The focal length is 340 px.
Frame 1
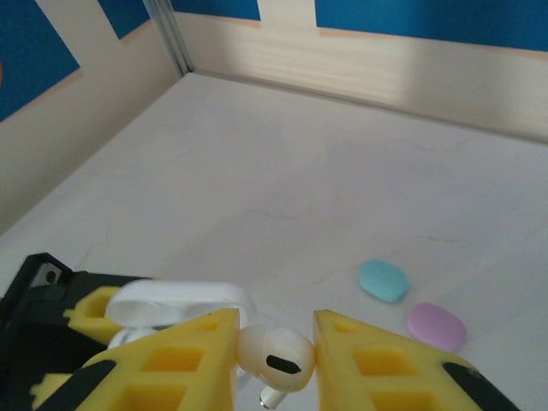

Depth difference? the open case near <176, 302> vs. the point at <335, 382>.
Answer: 7 cm
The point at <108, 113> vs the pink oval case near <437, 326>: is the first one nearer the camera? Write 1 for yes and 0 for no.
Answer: 0
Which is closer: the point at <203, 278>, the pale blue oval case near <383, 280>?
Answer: the pale blue oval case near <383, 280>
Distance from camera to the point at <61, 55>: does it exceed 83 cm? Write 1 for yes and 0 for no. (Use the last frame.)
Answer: 0
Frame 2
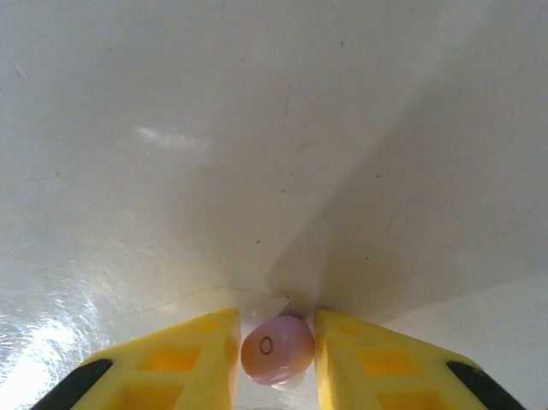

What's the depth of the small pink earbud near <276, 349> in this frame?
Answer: 8 cm
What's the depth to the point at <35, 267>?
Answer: 10 cm
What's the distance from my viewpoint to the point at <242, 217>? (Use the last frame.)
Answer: 8 cm
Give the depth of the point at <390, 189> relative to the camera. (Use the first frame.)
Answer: 51 cm
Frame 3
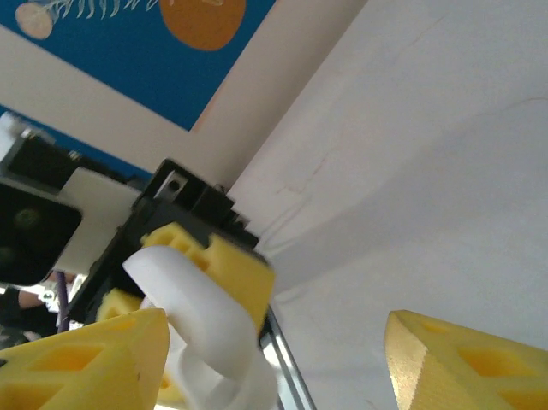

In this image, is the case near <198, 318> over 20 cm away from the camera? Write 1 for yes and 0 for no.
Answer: 0
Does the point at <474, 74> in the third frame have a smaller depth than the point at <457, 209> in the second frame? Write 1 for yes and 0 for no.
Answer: 0
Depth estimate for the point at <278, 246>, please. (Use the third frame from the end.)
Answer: 49 cm
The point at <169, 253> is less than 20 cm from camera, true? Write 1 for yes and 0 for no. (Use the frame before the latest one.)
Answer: 1
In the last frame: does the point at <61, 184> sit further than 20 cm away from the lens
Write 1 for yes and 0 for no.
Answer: 0
